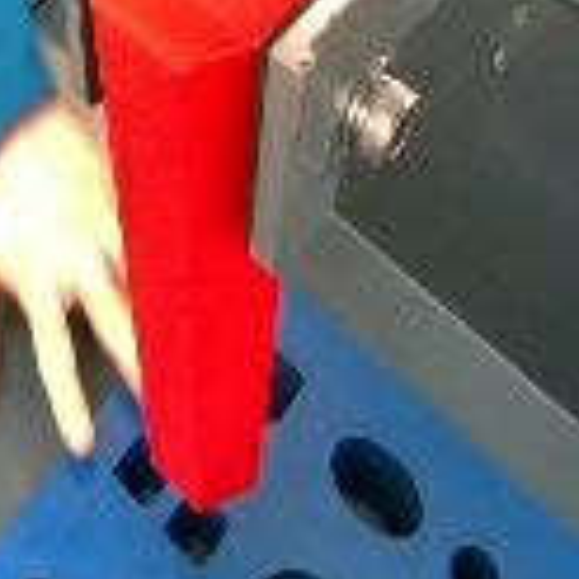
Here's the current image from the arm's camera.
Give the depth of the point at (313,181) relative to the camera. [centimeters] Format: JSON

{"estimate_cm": 12.8}

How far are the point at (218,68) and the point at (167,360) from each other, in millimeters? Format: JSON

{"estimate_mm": 72}

